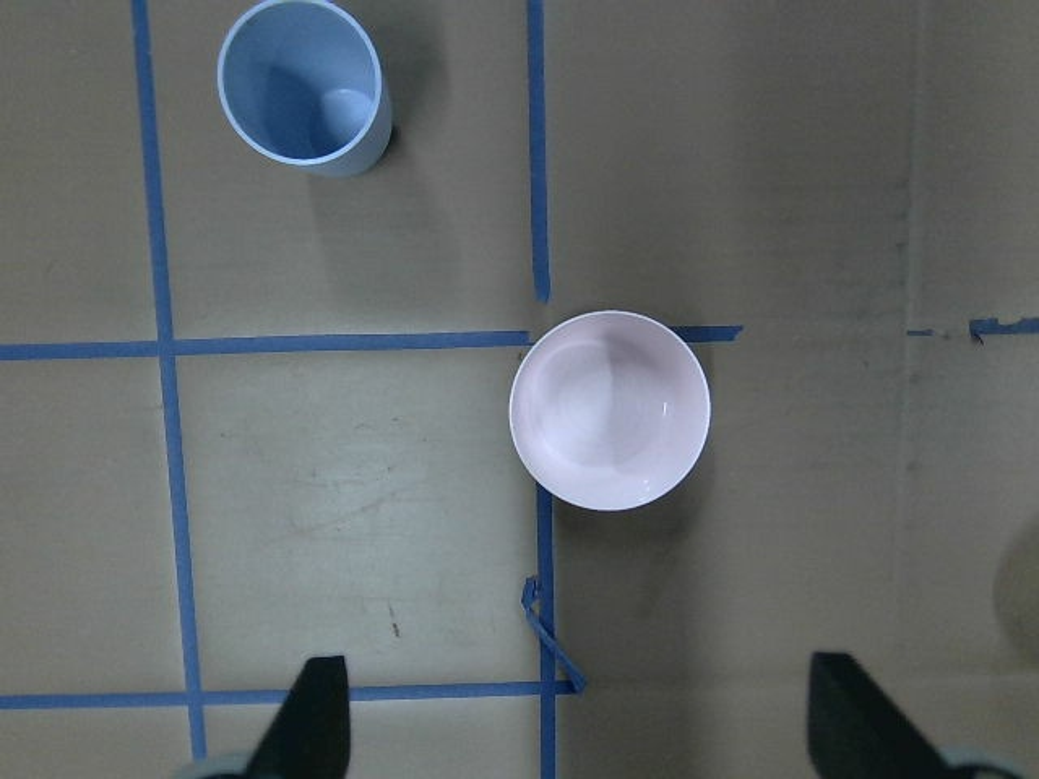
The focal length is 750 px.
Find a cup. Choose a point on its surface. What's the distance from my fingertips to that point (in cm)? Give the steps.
Where the fingertips would meet: pixel (582, 662), depth ≈ 16.0 cm
Cup: pixel (301, 85), depth ≈ 44.0 cm
Forward = object depth - fingertip depth = 44.0 - 16.0 = 28.0 cm
Right of the fingertips ≈ -14.4 cm
Down from the fingertips ≈ -23.7 cm
Distance = √(forward² + right² + down²) = √(28.0² + (-14.4)² + (-23.7)²) = 39.4 cm
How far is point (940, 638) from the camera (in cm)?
51.5
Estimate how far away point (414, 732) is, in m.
0.517
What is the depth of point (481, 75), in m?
0.462
